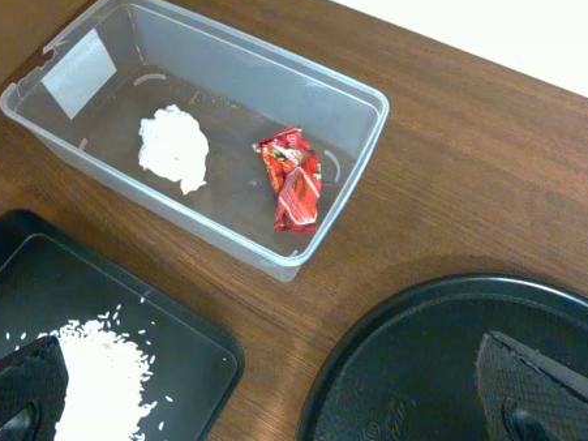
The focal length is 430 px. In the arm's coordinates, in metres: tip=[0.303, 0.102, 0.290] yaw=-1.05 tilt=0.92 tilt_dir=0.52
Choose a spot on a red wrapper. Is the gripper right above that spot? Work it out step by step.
Red wrapper: pixel (290, 155)
Spot straight below the gripper: (274, 400)
Offset right in the picture ~ 0.015 m
Offset up in the picture ~ 0.224 m
Picture right, in the arm's axes = (cos(yaw), sin(yaw)) = (cos(-1.05), sin(-1.05)) = (0.498, -0.867)
Picture up, in the arm's axes = (-sin(yaw), cos(yaw)) = (0.867, 0.498)
Move = offset right * picture right + offset up * picture up = 0.015 * (0.498, -0.867) + 0.224 * (0.867, 0.498) = (0.202, 0.099) m
Goal = tip + move = (0.303, 0.102) + (0.202, 0.099) = (0.505, 0.201) m
Length of the move = sqrt(0.202**2 + 0.099**2) = 0.225 m
Lined up (within 0.02 m)? 0.225 >= 0.02, so no
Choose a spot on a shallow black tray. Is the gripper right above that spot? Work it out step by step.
Shallow black tray: pixel (29, 279)
Spot straight below the gripper: (274, 400)
Offset right in the picture ~ -0.234 m
Offset up in the picture ~ 0.102 m
Picture right, in the arm's axes = (cos(yaw), sin(yaw)) = (cos(-1.05), sin(-1.05)) = (0.498, -0.867)
Picture up, in the arm's axes = (-sin(yaw), cos(yaw)) = (0.867, 0.498)
Move = offset right * picture right + offset up * picture up = -0.234 * (0.498, -0.867) + 0.102 * (0.867, 0.498) = (-0.028, 0.254) m
Goal = tip + move = (0.303, 0.102) + (-0.028, 0.254) = (0.275, 0.356) m
Length of the move = sqrt((-0.028)**2 + 0.254**2) = 0.256 m
Lined up (within 0.02 m)? 0.256 >= 0.02, so no
